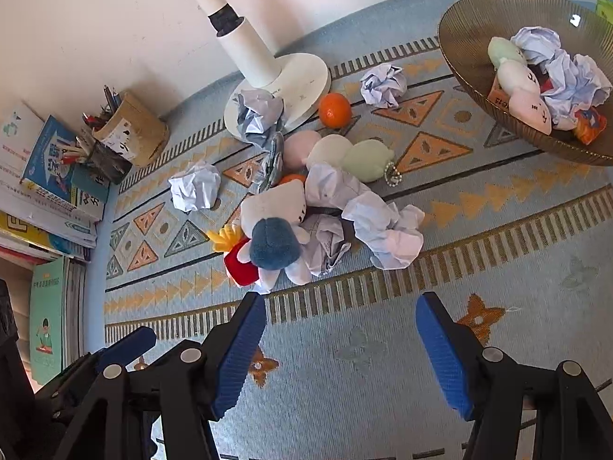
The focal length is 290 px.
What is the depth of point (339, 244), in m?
0.236
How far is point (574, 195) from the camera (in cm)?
20.2
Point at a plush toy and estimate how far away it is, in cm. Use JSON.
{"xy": [272, 238], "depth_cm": 19.8}
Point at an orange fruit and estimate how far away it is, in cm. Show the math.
Position in the image: (335, 109)
Endpoints: (317, 111), (352, 111)
Span in the image = 352 - 317 = 35 px
Real span ≈ 3.6 cm
Depth = focal length × real span / span in the image = 290 × 3.6 / 35 = 29.8 cm
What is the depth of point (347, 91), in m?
0.329
